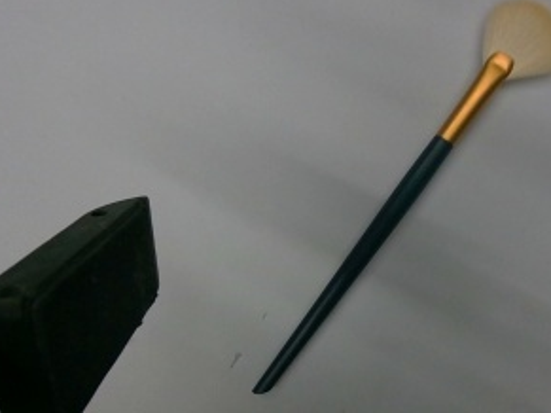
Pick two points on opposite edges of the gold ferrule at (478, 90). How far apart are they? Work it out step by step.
Actual span ≈ 3.5 cm
Opposite edges: (441, 136), (506, 56)
Span in pixels = √((506 - 441)² + (136 - 56)²) = 103 px
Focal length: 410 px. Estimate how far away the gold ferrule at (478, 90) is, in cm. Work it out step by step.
Depth = focal length × actual span / span in pixels = 410 × 3.5 / 103 = 13.9 cm
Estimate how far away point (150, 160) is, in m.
0.16
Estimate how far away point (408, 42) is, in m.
0.15
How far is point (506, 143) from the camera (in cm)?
14.1
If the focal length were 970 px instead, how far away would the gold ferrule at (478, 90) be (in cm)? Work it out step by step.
Depth = focal length × actual span / span in pixels = 970 × 3.5 / 103 = 33.0 cm
